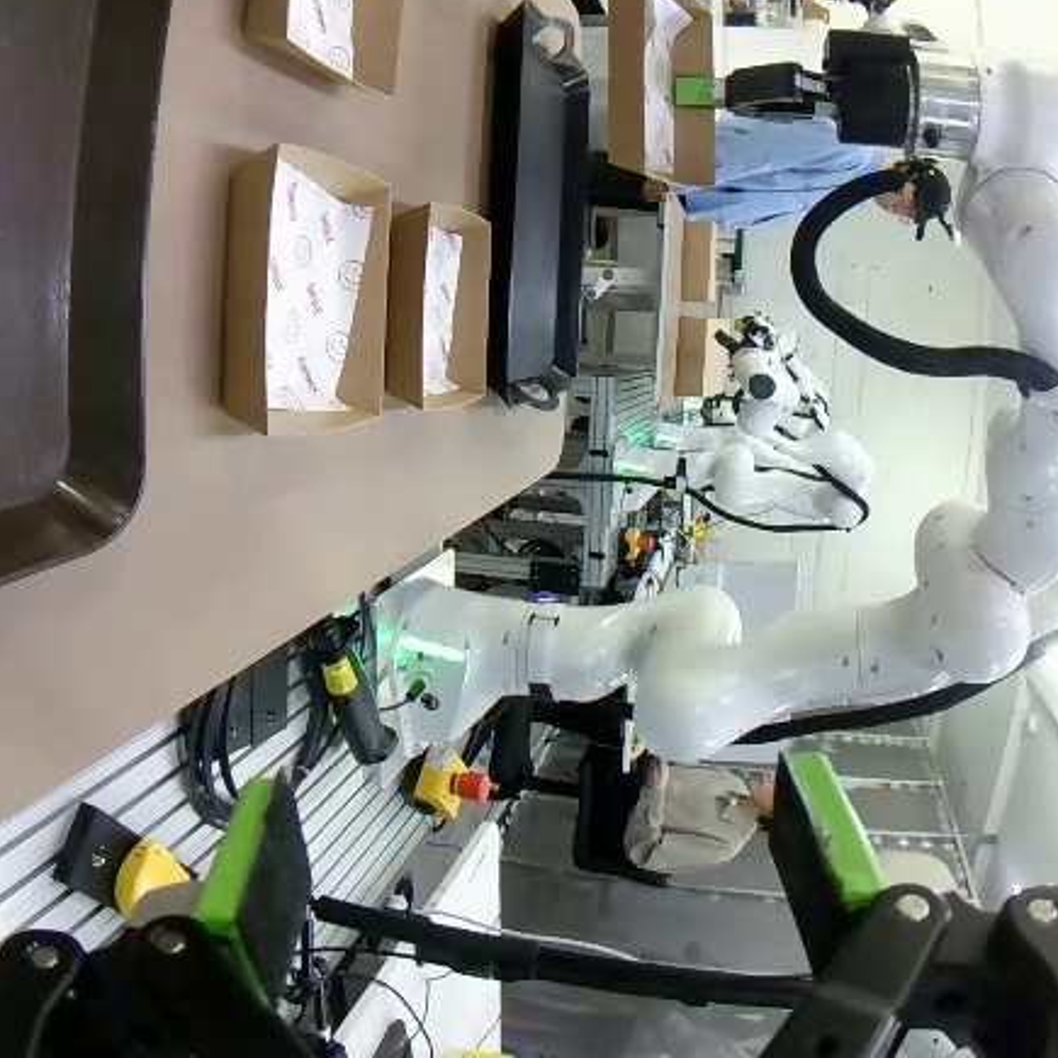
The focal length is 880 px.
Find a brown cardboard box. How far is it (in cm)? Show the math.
Position in the image: (468, 220)
Edge pixels: (435, 410), (441, 205)
Size in the image = √((441 - 435)² + (410 - 205)²) = 205 px
Physical size ≈ 15.6 cm
Depth = focal length · physical size / size in the image = 880 · 15.6 / 205 = 67.0 cm
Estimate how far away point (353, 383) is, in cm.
52.7
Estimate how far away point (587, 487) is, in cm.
265.4
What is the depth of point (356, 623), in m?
0.835
